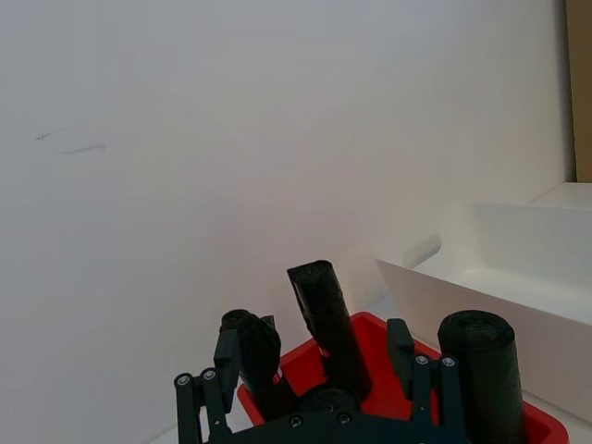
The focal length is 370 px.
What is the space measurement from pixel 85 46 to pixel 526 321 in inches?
19.72

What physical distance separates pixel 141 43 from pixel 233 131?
0.138 m

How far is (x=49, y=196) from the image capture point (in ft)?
1.223

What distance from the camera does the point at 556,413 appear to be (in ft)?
1.096

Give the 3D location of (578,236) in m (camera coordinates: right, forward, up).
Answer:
(0.340, 0.436, -0.024)

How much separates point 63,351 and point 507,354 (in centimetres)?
42.3

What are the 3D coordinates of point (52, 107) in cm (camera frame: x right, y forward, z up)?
(-24.9, 36.6, 11.0)

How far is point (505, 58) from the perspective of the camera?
26.52 inches

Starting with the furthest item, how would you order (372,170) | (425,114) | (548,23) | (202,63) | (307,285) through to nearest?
(548,23), (425,114), (372,170), (202,63), (307,285)

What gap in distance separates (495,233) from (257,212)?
0.344 m

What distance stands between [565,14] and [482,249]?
57.2 centimetres

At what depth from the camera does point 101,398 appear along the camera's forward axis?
1.354 ft

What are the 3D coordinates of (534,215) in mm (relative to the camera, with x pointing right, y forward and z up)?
(308, 471, 2)

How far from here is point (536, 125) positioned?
74.4 centimetres

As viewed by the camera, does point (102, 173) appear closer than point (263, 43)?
Yes

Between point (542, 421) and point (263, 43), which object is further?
point (263, 43)

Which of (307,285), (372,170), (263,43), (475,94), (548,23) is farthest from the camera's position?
(548,23)

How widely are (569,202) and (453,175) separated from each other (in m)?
0.264

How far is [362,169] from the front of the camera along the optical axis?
1.811 ft

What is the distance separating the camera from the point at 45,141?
0.367 metres

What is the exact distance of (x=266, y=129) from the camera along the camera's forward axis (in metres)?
0.475

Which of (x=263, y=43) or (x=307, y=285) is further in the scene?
(x=263, y=43)

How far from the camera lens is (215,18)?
431 millimetres
